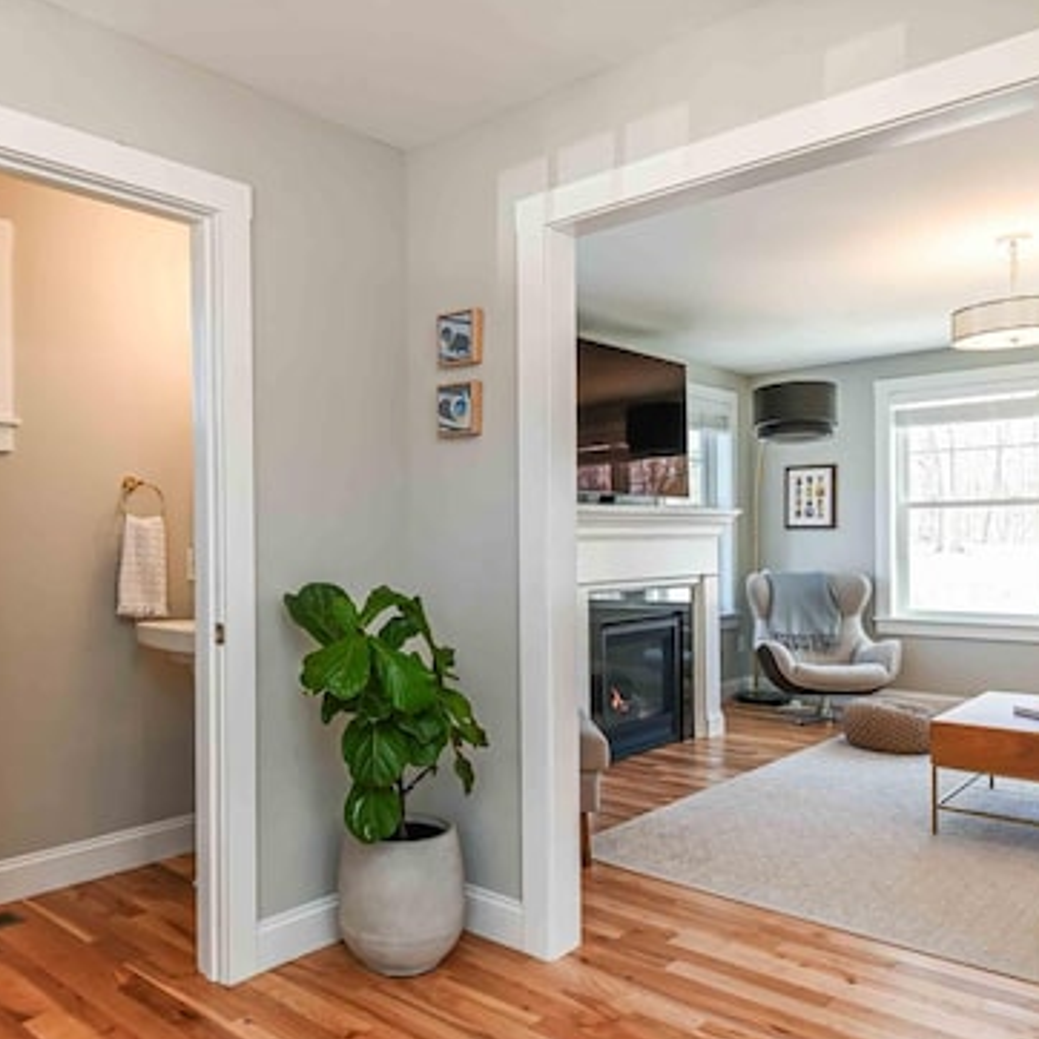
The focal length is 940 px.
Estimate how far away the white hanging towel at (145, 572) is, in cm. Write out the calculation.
Opposite edges: (142, 515), (142, 619)
Real size ~ 36.4 cm
Size in pixels = 619 - 515 = 104 px
Depth = focal length * real size / size in pixels = 940 * 36.4 / 104 = 329.0 cm
